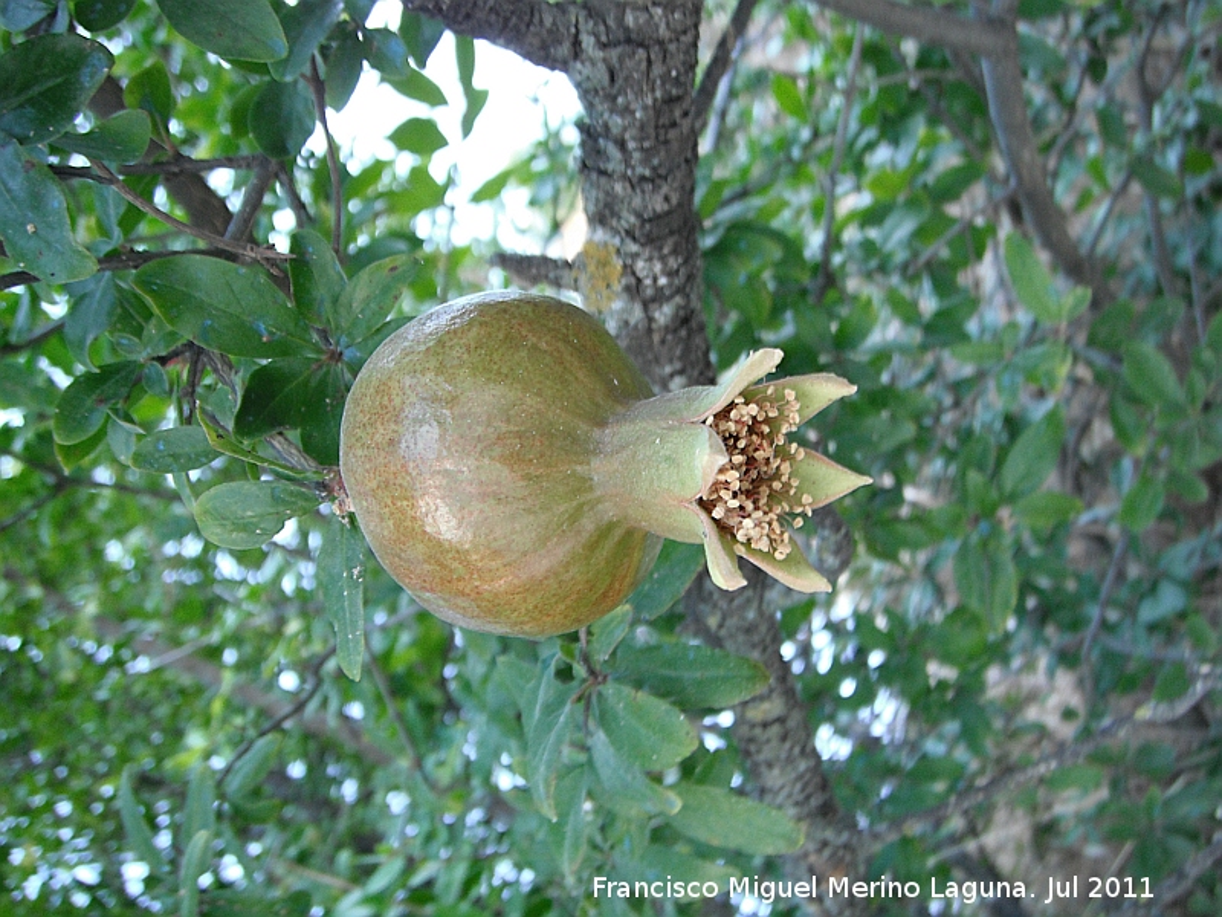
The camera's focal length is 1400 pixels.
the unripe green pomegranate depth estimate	10.2 inches
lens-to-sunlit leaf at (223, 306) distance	11.1 inches
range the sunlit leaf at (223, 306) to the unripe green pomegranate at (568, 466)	3.1 inches
